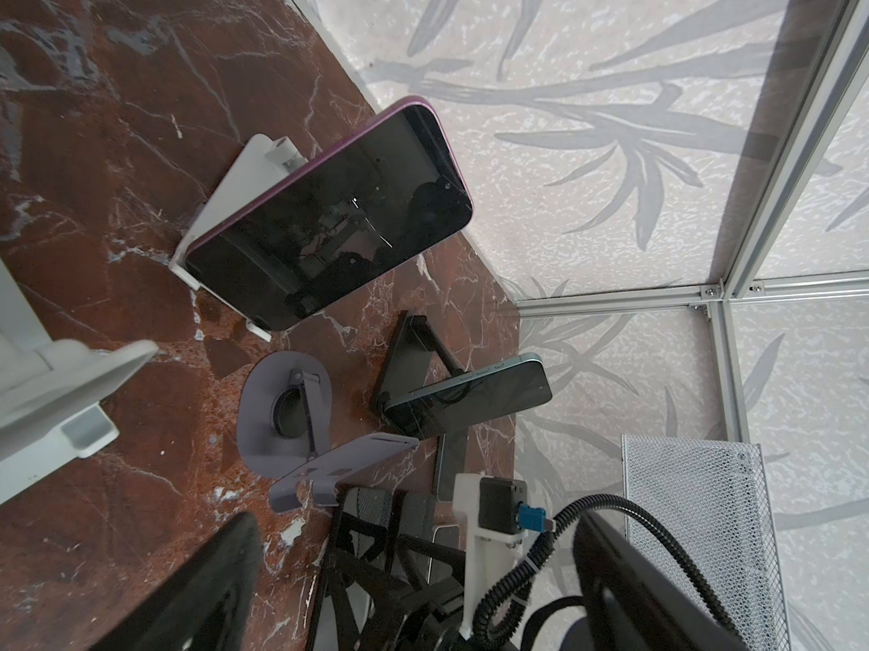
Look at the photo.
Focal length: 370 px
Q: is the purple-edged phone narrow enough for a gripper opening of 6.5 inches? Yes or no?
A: Yes
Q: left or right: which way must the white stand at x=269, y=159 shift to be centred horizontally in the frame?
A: right
